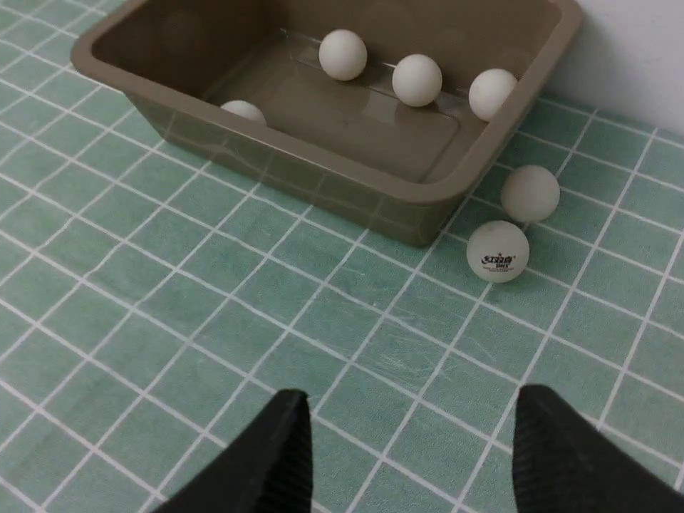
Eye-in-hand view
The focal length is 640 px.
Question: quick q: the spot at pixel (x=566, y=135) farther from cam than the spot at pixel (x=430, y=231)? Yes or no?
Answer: yes

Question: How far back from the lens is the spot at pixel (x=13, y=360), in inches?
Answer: 15.9 inches

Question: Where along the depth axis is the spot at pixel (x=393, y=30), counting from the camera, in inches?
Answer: 19.7 inches

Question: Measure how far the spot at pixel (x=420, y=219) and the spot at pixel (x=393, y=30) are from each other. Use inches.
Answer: 8.3 inches

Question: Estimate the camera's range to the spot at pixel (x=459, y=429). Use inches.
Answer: 13.4 inches

